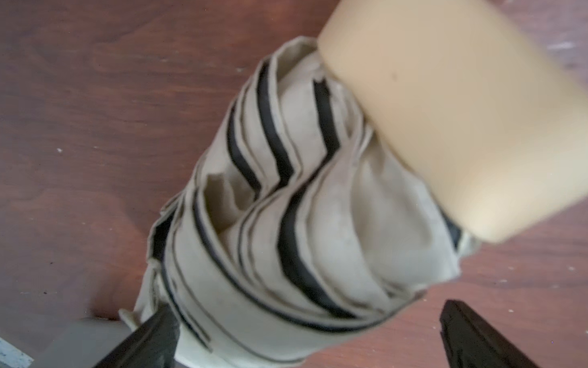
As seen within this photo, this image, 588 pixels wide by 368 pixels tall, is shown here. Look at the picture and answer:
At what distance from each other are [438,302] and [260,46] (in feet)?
0.408

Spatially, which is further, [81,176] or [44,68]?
[81,176]

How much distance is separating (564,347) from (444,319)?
0.081 meters

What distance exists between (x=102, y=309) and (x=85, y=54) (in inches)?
7.80

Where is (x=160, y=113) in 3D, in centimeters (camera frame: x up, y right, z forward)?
(2.3, -4.5, 9.6)

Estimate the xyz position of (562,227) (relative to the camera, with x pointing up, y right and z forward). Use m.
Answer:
(-0.013, 0.089, 0.083)

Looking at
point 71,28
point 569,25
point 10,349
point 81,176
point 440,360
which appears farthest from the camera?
point 10,349

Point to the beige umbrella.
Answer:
[297, 241]

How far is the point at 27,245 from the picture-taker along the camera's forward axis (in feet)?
0.606

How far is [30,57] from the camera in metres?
0.096

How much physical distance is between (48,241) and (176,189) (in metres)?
0.114

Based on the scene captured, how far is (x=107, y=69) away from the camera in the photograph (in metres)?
0.091

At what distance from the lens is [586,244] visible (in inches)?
3.35

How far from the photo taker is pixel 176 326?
9.7cm

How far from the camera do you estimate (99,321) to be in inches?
9.16

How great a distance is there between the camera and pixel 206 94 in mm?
87

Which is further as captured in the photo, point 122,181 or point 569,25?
point 122,181

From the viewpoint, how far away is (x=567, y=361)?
125 mm
